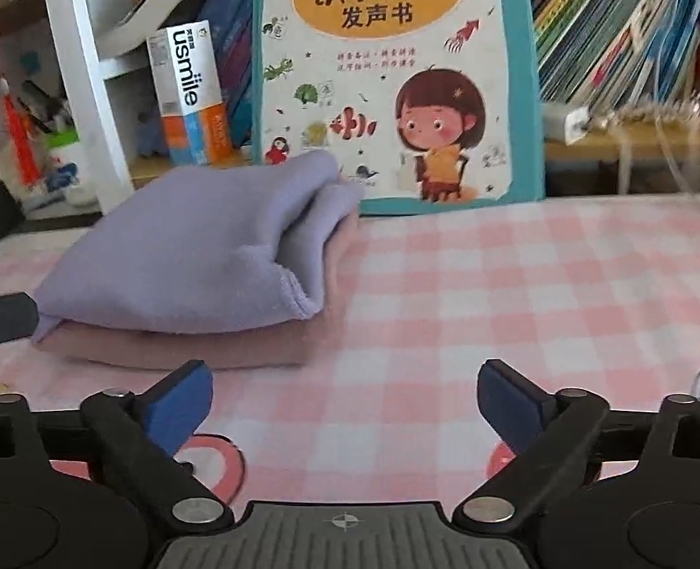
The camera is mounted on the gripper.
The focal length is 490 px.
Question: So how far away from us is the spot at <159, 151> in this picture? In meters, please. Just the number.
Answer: 0.536

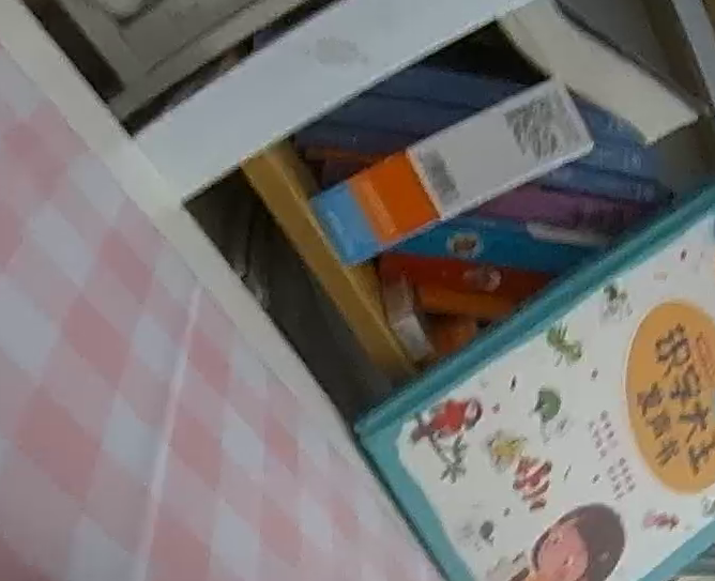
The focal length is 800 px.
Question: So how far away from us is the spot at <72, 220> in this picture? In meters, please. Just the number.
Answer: 0.272

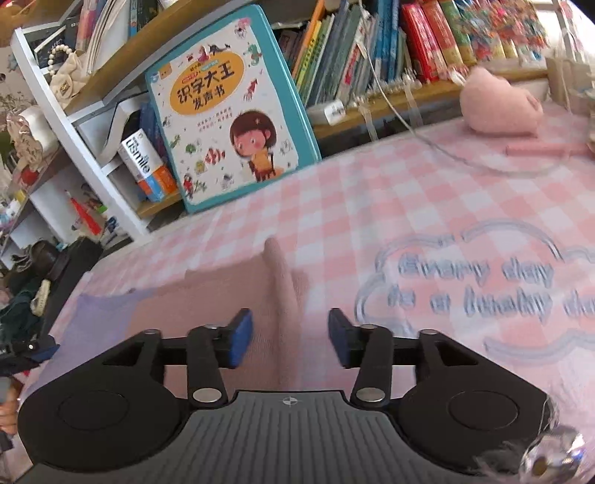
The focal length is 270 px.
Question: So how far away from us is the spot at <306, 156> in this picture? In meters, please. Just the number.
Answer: 0.369

